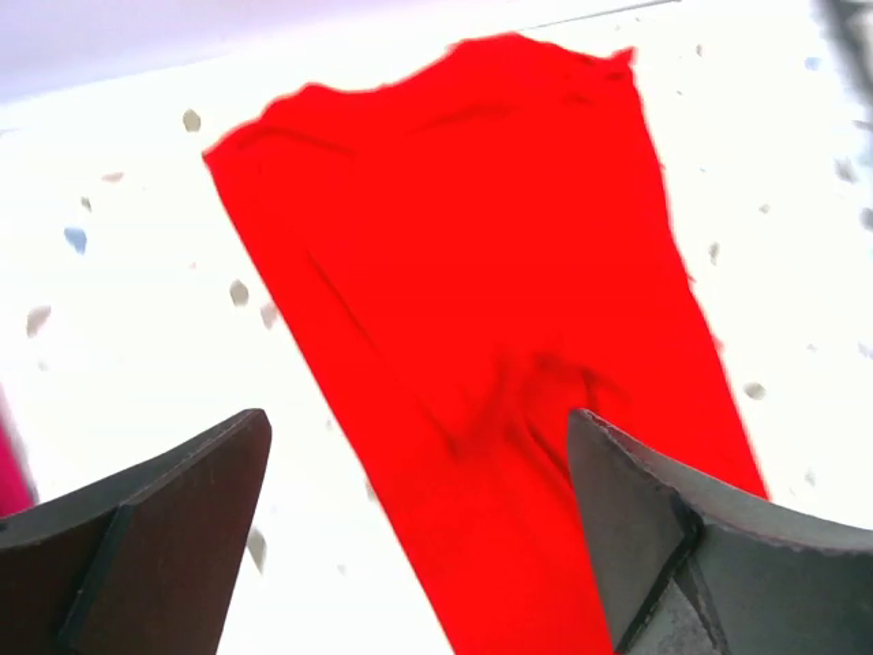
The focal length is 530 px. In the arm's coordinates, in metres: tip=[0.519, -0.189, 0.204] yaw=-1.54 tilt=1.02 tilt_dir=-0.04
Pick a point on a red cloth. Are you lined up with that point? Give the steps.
Red cloth: at (453, 228)
Going straight down, the gripper lands at: (394, 423)
Offset right in the image: about 0.037 m
Offset up in the image: about 0.126 m
Image right, in the arm's axes = (cos(yaw), sin(yaw)) = (cos(-1.54), sin(-1.54)) = (0.031, -1.000)
Image up, in the arm's axes = (-sin(yaw), cos(yaw)) = (1.000, 0.031)
Move = offset right * image right + offset up * image up = 0.037 * (0.031, -1.000) + 0.126 * (1.000, 0.031) = (0.127, -0.033) m
Goal = tip + move = (0.519, -0.189) + (0.127, -0.033) = (0.646, -0.222) m
Length of the move = sqrt(0.127^2 + (-0.033)^2) = 0.131 m
Lined up (within 0.02 m)? 0.131 >= 0.02, so no
